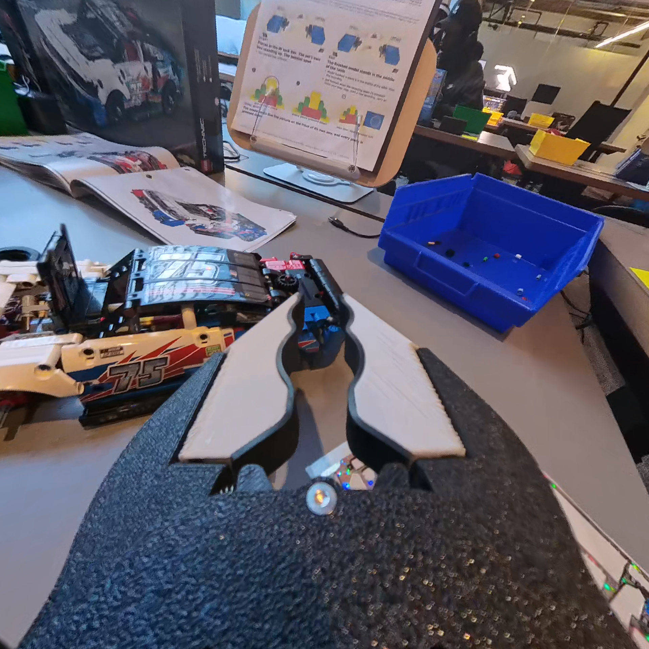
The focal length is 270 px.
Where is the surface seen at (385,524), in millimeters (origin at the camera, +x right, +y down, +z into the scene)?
(11, 35, 48)

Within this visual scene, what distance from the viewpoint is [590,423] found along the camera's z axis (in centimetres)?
25.3

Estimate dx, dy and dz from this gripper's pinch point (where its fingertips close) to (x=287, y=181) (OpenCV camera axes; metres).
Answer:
(-0.078, -0.295, 0.433)

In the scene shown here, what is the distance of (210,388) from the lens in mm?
80

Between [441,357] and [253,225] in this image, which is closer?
[441,357]

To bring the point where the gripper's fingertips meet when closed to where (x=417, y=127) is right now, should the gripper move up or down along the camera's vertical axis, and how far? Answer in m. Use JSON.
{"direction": "up", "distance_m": 0.965}

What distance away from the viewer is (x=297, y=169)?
656mm

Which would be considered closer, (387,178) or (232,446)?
(232,446)

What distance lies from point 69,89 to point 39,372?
2.351ft

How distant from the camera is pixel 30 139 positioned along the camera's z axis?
48.3 cm

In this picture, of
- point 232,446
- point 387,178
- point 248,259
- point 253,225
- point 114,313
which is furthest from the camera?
point 387,178

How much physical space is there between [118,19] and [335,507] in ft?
2.314

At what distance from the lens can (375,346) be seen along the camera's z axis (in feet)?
0.321

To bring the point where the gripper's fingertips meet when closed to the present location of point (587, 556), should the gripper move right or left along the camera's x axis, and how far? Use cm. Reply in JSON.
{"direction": "right", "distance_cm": 16.5}

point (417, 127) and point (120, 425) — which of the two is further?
point (417, 127)

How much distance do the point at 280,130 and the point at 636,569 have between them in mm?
666

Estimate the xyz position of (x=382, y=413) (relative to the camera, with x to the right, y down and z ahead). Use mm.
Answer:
(15, 24, 73)

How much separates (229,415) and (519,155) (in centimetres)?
211.6

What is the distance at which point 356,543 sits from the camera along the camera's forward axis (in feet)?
0.151

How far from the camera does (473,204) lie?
1.715 feet

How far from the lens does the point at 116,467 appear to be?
6.0cm

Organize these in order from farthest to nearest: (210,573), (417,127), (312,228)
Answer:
(417,127)
(312,228)
(210,573)

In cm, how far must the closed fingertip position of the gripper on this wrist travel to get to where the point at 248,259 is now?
12.0

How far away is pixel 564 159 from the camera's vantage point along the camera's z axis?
1.401m

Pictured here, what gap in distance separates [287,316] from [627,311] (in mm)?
401

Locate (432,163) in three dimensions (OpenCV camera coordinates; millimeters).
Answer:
(629, -936, 1582)

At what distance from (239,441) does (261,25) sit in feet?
2.267
